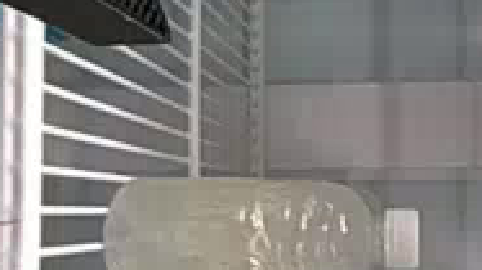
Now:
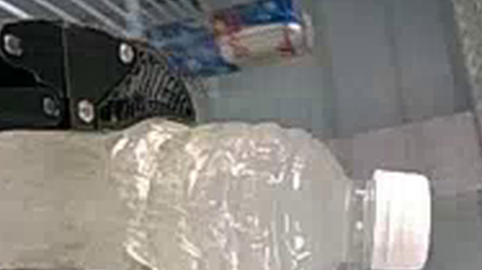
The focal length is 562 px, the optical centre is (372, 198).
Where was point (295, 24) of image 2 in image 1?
out of view
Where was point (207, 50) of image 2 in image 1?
out of view
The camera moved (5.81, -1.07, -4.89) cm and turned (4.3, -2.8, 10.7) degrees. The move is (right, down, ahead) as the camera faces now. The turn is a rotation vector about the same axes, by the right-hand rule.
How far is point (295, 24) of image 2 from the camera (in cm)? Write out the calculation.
In image 1: out of view, so can't triangulate
Depth ≈ 44.9 cm
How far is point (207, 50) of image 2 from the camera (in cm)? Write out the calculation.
In image 1: out of view, so can't triangulate
Depth ≈ 45.7 cm
